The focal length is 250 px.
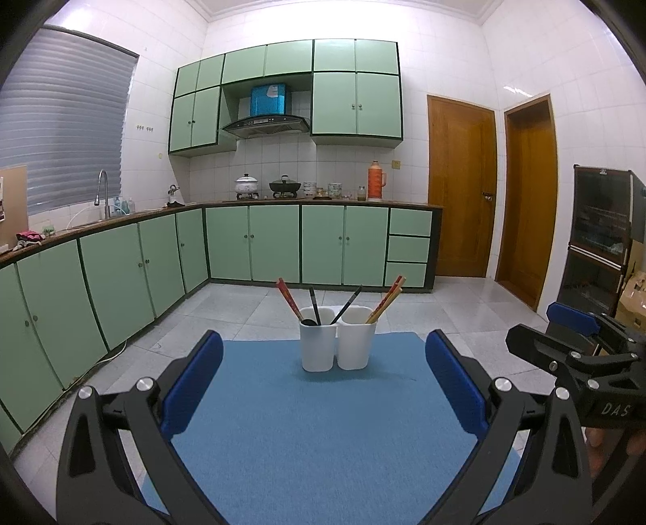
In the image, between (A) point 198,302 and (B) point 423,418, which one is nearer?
(B) point 423,418

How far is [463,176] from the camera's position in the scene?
228.2cm

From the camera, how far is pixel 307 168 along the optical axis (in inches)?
94.83

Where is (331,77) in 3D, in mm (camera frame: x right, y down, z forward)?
(65, -1639, 1715)

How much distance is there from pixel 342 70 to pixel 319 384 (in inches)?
90.95

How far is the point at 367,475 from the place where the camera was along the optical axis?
25.1cm

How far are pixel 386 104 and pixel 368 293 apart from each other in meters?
1.665

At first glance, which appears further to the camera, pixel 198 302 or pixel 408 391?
pixel 198 302

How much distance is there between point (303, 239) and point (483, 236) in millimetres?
2053

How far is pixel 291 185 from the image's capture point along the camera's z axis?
7.138 ft

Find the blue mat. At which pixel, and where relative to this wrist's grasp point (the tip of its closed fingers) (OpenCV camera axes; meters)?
(323,435), offset (-0.001, 0.237, 0.197)

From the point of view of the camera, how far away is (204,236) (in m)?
2.142

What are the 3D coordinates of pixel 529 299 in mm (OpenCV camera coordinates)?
(2045, 338, 1822)

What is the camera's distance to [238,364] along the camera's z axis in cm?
49.0

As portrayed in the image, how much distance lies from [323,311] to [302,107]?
246.2cm

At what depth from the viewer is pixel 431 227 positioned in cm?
193.7

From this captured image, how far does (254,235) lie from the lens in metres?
2.105

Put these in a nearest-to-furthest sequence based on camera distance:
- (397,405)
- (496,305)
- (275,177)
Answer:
1. (397,405)
2. (496,305)
3. (275,177)
